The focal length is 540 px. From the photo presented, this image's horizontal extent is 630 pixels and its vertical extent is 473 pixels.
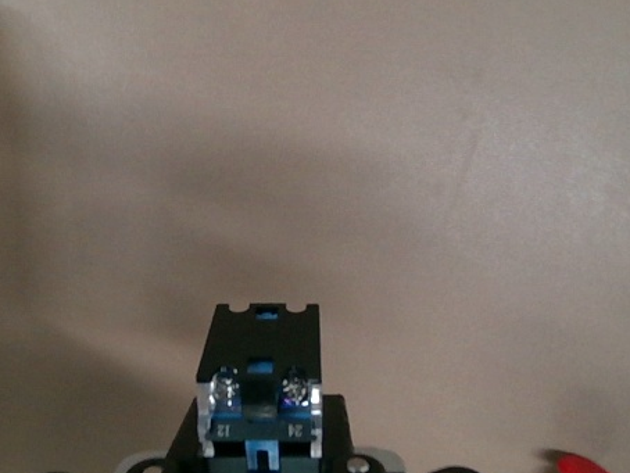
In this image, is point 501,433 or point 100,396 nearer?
point 501,433

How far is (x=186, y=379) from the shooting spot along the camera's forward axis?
36.0 centimetres

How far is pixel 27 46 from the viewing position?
1.109 ft

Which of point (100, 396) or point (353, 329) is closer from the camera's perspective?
point (353, 329)

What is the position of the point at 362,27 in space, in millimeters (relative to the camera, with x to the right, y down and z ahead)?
(28, -125, 317)

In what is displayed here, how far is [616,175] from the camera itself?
1.034 ft

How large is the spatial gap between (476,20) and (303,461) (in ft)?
0.901

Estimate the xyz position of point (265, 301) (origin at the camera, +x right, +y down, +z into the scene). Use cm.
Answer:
(-3.2, 4.2, 34.7)

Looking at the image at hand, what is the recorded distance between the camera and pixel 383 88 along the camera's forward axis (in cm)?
32.1

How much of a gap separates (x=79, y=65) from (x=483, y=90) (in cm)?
25.1

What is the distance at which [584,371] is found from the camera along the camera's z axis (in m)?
0.333

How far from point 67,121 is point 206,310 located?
0.152m

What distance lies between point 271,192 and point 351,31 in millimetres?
108

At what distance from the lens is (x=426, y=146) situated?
324 mm

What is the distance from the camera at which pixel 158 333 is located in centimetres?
35.7

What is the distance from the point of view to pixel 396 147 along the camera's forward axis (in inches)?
12.82

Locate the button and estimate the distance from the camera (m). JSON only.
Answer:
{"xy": [258, 429], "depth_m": 0.123}

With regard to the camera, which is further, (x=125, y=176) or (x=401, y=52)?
(x=125, y=176)
